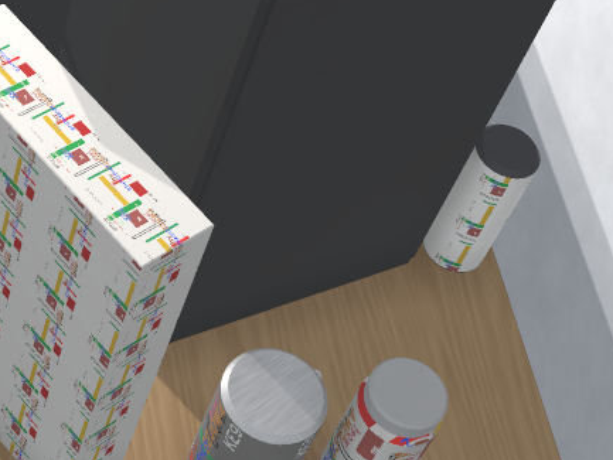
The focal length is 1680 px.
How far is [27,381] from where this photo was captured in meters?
1.092

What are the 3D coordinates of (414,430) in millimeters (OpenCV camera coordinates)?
(70, 131, 1097)

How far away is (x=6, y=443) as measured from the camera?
1.159m

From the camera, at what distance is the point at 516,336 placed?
1.345 metres

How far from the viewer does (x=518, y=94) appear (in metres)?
1.934

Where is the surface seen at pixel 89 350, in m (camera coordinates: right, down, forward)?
(-0.130, 0.072, 1.012)

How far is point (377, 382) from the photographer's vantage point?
3.631 feet

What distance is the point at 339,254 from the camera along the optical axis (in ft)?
4.189

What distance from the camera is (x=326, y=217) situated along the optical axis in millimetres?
1214

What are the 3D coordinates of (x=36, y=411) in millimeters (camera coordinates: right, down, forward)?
(-177, 118, 1103)

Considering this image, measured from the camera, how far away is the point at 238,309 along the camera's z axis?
4.148ft

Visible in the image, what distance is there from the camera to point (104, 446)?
43.87 inches

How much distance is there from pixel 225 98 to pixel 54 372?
0.206m
